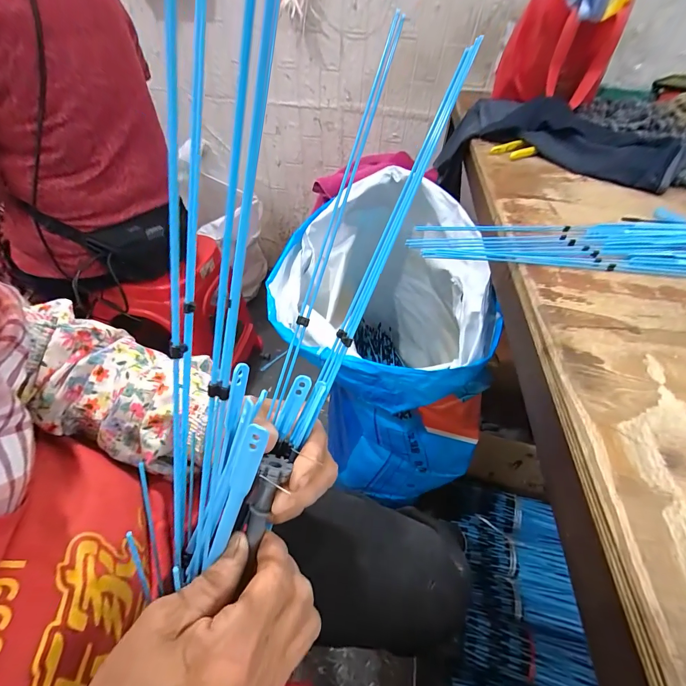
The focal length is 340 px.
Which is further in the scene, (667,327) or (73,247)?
(73,247)

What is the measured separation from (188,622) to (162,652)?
0.016 meters

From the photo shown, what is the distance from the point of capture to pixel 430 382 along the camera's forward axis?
435 millimetres

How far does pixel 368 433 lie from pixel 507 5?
1355 mm

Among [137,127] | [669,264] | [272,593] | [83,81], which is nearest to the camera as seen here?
[272,593]

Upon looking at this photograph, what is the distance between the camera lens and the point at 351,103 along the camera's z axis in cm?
116.9

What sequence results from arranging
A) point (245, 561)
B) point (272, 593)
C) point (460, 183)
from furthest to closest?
point (460, 183) → point (245, 561) → point (272, 593)

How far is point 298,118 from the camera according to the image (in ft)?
4.088

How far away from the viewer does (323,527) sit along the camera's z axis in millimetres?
301

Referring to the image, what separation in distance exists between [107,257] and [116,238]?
1.79 inches

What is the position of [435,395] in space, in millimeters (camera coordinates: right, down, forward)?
(127, 73, 462)

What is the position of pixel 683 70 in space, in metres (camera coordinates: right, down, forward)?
(1.068, -0.855, 1.053)

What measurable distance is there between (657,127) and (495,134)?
393 millimetres

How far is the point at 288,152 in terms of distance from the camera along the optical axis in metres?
1.346

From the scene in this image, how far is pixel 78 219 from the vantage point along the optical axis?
0.658 metres

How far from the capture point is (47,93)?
535mm

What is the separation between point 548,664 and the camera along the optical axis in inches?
25.30

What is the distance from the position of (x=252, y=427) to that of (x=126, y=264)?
0.736 m

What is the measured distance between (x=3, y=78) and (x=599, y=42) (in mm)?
1050

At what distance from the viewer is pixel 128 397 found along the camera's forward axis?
0.281 m

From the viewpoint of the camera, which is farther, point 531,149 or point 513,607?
point 513,607

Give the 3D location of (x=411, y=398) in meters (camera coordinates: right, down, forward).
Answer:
(0.096, 0.078, 0.470)

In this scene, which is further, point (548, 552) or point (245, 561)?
point (548, 552)
